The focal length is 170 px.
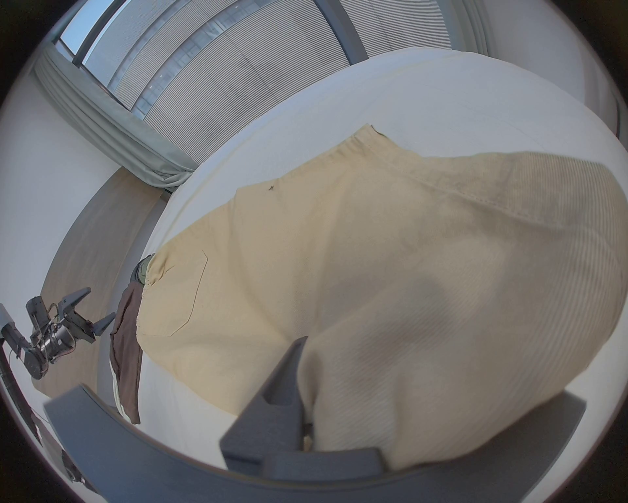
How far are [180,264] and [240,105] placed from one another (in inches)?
46.70

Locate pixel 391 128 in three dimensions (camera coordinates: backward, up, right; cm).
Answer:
(-17.3, 15.6, 9.8)

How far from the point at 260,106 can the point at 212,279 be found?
1.225 metres

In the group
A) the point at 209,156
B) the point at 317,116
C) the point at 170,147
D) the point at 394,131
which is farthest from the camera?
the point at 209,156

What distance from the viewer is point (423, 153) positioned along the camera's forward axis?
133 millimetres

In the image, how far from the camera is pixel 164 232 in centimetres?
54.3

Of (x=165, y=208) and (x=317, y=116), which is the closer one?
(x=317, y=116)

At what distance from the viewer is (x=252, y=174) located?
1.006ft

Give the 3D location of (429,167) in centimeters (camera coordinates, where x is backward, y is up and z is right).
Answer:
(-10.8, 6.6, 9.1)

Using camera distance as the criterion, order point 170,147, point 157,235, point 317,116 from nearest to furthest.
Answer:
point 317,116, point 157,235, point 170,147

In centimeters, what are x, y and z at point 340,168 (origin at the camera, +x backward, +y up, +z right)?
(-14.9, 7.9, 2.6)

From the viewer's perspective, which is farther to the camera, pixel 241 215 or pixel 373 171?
pixel 241 215

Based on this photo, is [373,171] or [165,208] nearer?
[373,171]

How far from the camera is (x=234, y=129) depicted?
0.945 m

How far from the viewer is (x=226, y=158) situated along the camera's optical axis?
0.535 m

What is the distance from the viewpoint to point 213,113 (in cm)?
82.0

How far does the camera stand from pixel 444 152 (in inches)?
4.78

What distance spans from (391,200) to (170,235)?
629mm

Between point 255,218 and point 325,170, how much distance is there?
86 mm

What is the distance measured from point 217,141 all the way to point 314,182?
1.288m

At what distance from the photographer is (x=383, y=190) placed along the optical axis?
4.63 inches

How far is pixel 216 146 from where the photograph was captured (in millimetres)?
999

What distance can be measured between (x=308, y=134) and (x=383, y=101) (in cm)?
14.9
